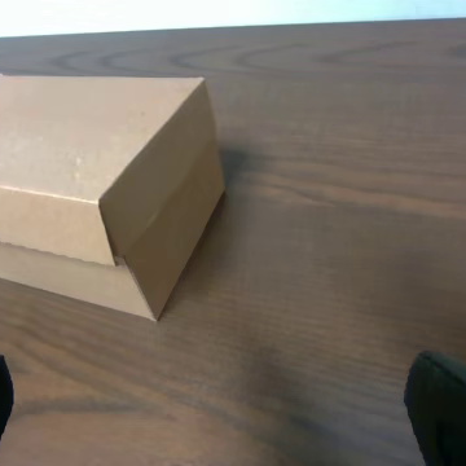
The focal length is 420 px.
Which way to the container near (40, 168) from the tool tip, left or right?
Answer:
Left
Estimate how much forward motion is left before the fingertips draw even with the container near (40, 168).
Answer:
5.7 inches
